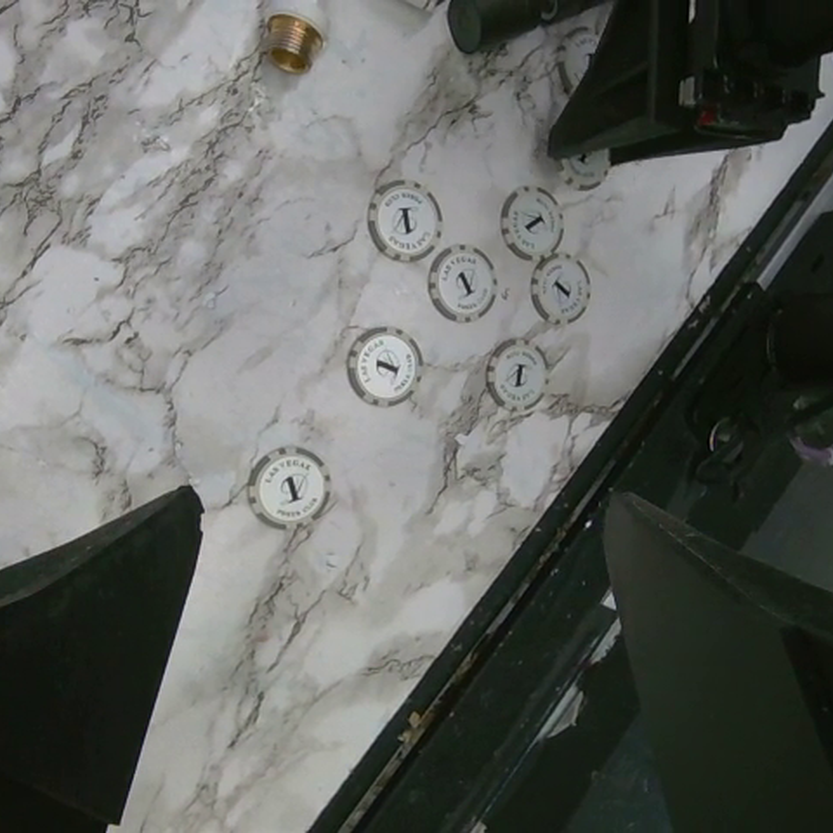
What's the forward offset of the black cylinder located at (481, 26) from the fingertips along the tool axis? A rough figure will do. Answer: 27 centimeters
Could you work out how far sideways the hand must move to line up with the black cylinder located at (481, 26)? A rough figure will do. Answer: Right: 3 centimeters
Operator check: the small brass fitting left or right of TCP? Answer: Left
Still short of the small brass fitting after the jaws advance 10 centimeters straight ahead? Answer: Yes
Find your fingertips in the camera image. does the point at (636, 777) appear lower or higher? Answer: Lower
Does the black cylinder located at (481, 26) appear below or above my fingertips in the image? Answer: Above
